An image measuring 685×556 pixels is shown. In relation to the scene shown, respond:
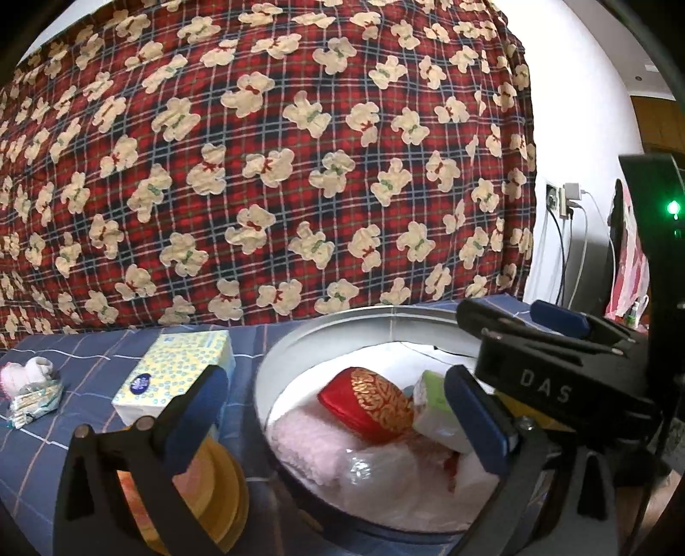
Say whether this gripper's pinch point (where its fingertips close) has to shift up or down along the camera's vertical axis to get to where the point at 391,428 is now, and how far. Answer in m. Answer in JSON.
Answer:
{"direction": "down", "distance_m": 0.052}

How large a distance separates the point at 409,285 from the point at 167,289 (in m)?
0.417

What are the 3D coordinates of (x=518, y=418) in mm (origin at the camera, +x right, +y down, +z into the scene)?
(62, 43, 65)

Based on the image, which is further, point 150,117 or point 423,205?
point 423,205

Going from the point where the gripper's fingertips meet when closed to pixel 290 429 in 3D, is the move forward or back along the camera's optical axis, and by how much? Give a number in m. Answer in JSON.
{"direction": "forward", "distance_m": 0.029}

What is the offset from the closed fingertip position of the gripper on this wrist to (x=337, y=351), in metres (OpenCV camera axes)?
(0.003, 0.034, 0.172)

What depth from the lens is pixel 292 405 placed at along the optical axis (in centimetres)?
22.9

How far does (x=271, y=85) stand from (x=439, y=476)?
46.9cm

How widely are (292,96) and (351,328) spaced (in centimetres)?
33.8

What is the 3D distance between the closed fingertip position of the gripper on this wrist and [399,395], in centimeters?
7.4

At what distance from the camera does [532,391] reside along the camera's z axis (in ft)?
0.207

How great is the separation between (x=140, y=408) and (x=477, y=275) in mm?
595

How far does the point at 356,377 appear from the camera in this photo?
17.8 cm

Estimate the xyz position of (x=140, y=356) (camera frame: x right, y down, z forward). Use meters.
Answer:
(-0.276, 0.091, 0.287)

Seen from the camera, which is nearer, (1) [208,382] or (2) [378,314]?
(1) [208,382]

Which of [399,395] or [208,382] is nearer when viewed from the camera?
[208,382]

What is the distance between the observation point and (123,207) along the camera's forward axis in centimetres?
27.6

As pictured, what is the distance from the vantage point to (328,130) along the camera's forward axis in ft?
1.106

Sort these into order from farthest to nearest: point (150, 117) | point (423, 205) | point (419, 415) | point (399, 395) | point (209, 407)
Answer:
point (423, 205) > point (150, 117) > point (399, 395) > point (419, 415) > point (209, 407)

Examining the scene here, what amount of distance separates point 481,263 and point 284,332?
0.423 m

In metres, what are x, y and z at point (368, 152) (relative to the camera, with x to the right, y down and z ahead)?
(0.053, -0.222, 0.371)

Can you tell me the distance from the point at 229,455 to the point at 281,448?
0.118 feet

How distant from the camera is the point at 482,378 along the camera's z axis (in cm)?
8.5

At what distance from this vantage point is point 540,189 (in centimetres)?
49.8

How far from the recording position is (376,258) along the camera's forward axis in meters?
0.438

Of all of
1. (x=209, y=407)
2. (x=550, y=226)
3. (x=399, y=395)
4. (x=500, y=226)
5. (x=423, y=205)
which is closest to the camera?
(x=209, y=407)

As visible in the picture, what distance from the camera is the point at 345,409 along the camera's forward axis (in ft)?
0.505
